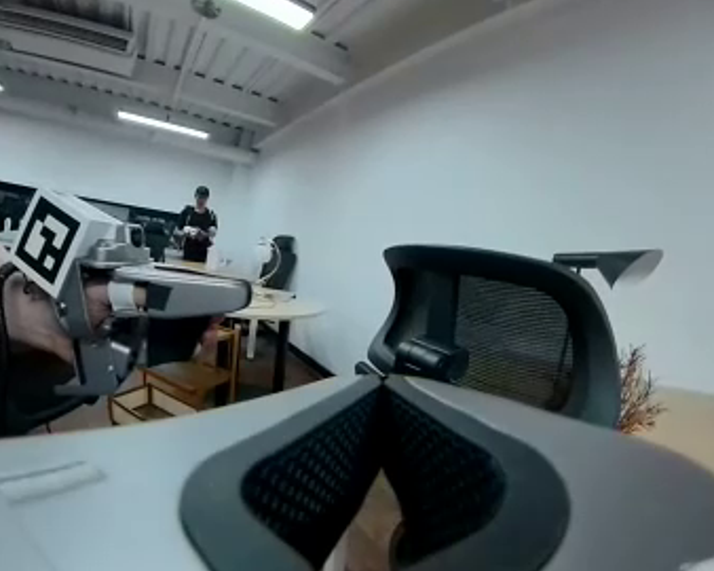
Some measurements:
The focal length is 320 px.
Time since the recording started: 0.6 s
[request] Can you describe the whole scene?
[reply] This is an indoor room with pale walls, an exposed ceiling and strip lights. An office chair is close to the camera, and someone wearing a headset with a black and white marker is on the left. Another person stands in the background near a table.
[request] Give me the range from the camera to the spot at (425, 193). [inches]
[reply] 75.4 inches
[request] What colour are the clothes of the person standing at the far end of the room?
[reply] Their clothes are black.
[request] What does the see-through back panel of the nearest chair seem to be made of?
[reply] It seems to be made of a woven mesh.
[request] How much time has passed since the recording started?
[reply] 0.6 seconds
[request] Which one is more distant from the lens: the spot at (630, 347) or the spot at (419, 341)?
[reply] the spot at (630, 347)
